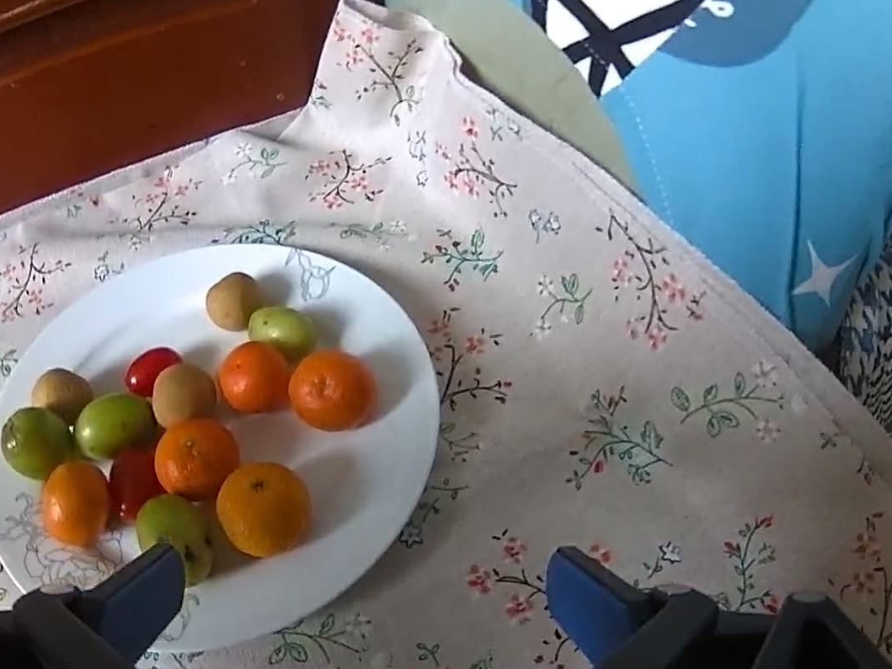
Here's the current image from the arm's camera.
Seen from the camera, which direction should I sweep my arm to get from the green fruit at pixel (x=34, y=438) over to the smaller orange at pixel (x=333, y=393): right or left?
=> Right
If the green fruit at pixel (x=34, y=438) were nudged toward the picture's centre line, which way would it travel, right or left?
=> Right
